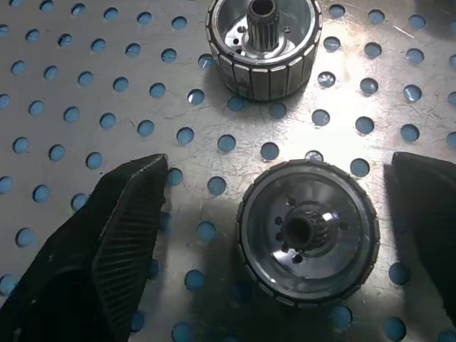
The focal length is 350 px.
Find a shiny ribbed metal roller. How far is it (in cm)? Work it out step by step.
Pixel: (264, 18)
Opposite edges: (207, 38), (319, 38)
Span in pixels = 319 - 207 = 112 px
Actual span ≈ 3.3 cm
Distance = focal length * actual span / span in pixels = 350 * 3.3 / 112 = 10.3 cm
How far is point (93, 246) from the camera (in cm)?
6.1
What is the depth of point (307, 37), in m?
0.10
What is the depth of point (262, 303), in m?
0.10
